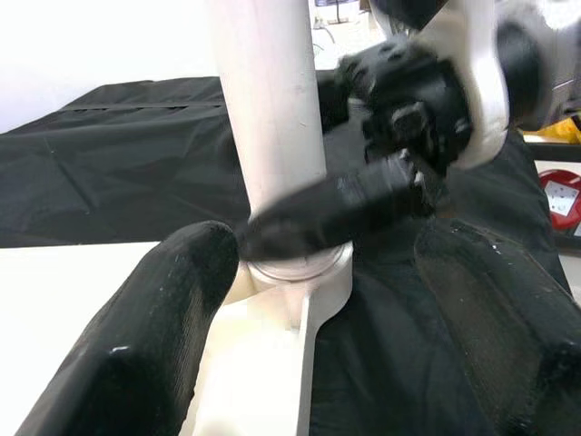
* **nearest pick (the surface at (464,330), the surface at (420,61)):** the surface at (464,330)
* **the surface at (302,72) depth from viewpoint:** 14 cm
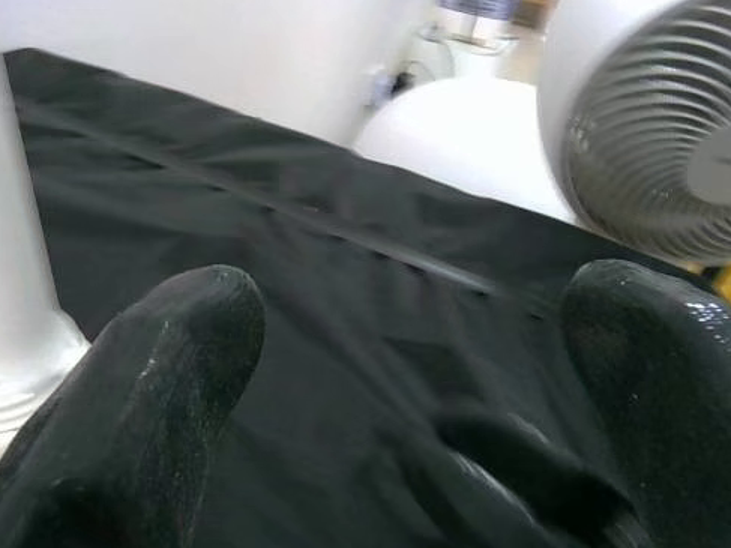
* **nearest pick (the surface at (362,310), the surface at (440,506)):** the surface at (440,506)
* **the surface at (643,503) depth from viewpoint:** 8 cm
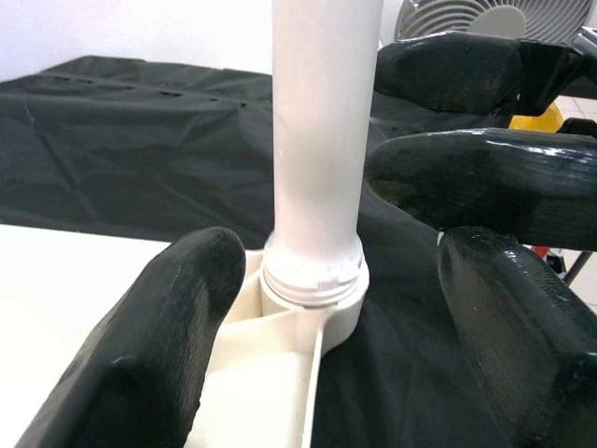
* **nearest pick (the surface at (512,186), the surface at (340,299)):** the surface at (512,186)
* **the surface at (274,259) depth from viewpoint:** 19 cm
